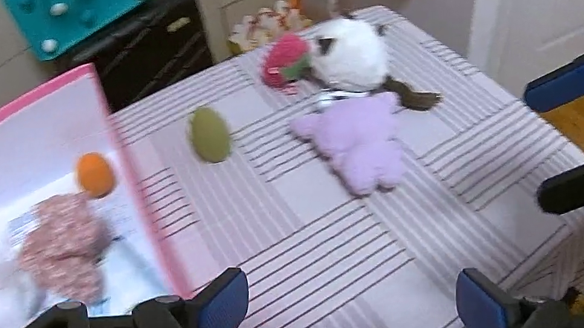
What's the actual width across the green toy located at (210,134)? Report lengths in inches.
roughly 1.6 inches

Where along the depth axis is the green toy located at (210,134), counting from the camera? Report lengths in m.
roughly 0.391 metres

